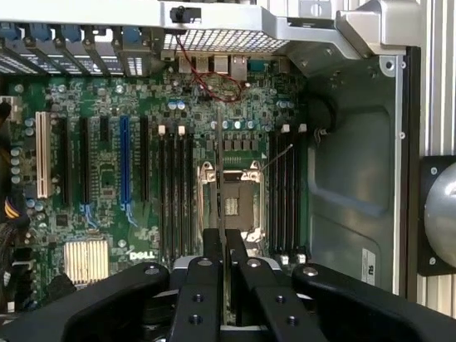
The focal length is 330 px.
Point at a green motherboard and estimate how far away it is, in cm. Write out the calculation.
Location: (133, 151)
Edge pixels: (11, 190), (265, 175)
Span in the image = √((265 - 11)² + (190 - 175)²) = 254 px
Real span ≈ 27.1 cm
Distance = focal length × real span / span in the image = 330 × 27.1 / 254 = 35.2 cm
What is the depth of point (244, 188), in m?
0.369
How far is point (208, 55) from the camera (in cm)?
33.3
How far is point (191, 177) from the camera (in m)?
0.358
